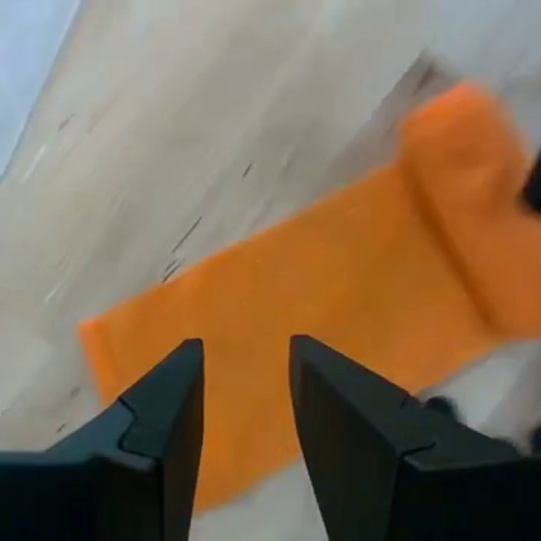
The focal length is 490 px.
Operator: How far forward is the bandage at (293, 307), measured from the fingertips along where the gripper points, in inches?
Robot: About 4.8 in.
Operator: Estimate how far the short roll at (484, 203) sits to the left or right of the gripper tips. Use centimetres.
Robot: 12.0 cm right, approximately.
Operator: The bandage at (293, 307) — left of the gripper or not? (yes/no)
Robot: no
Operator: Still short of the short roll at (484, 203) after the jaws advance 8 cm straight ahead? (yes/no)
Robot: yes
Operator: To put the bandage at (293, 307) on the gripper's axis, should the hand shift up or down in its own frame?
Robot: Shift down.
